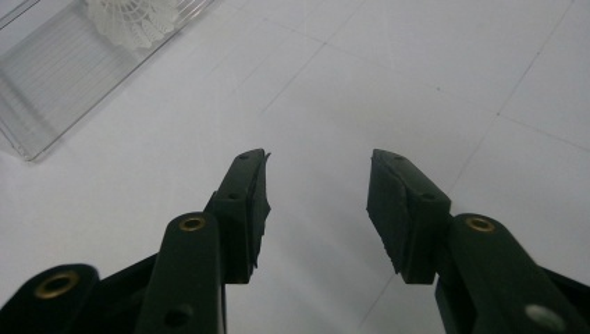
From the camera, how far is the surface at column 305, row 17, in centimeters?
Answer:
23.5 centimeters or so.
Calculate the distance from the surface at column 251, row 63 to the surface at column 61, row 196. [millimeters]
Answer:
My estimate is 160 millimeters.
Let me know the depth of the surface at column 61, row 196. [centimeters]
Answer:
Depth: 20.3 centimeters.
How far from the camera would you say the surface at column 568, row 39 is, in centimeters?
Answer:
The surface at column 568, row 39 sits about 18.1 centimeters away.
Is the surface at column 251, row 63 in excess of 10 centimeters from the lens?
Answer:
yes
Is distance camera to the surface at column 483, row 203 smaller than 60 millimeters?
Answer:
no
